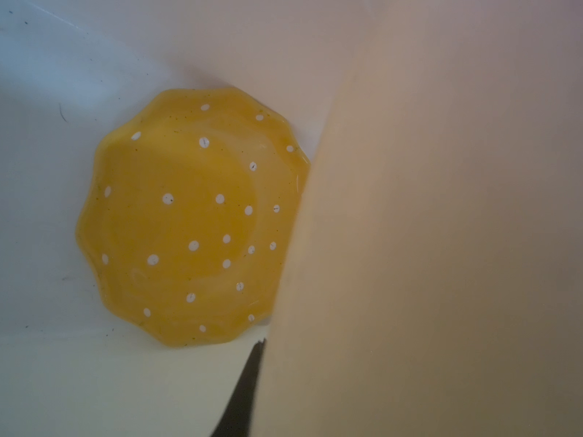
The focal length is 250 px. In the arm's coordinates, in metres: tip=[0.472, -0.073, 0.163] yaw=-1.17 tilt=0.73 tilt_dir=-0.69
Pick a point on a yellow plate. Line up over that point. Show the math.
Yellow plate: pixel (185, 225)
Spot straight below the gripper: (178, 261)
Gap right in the picture ≈ 0.006 m
Gap up in the picture ≈ 0.027 m
Picture right, in the arm's axes = (cos(yaw), sin(yaw)) = (cos(-1.17), sin(-1.17)) = (0.390, -0.921)
Picture up, in the arm's axes = (-sin(yaw), cos(yaw)) = (0.921, 0.390)
Move = gap right × picture right + gap up × picture up = 0.006 × (0.390, -0.921) + 0.027 × (0.921, 0.390) = (0.027, 0.005) m
Goal = tip + move = (0.472, -0.073) + (0.027, 0.005) = (0.499, -0.068) m
Length of the move = √(0.027² + 0.005²) = 0.027 m
Lined up already (within 0.02 m)? 0.027 ≥ 0.02, so no
